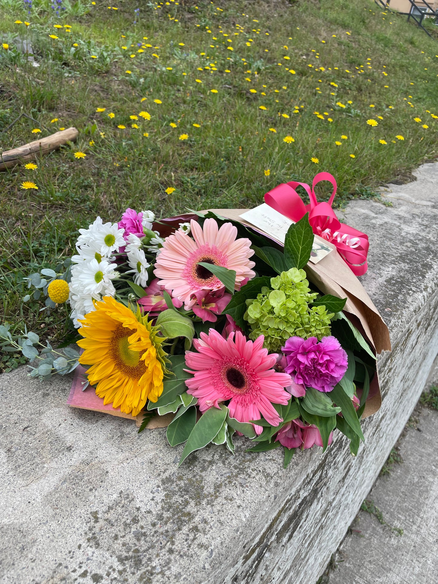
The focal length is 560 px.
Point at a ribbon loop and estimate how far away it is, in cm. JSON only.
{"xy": [322, 220], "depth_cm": 73.0}
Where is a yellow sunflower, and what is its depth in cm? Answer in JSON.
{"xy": [123, 355], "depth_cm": 51.4}
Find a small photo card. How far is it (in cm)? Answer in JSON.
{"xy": [281, 228], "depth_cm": 60.8}
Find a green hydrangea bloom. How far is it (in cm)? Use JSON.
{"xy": [286, 312], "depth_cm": 50.2}
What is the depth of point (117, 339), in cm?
51.4
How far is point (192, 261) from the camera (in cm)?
53.8
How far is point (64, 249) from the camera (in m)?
0.846
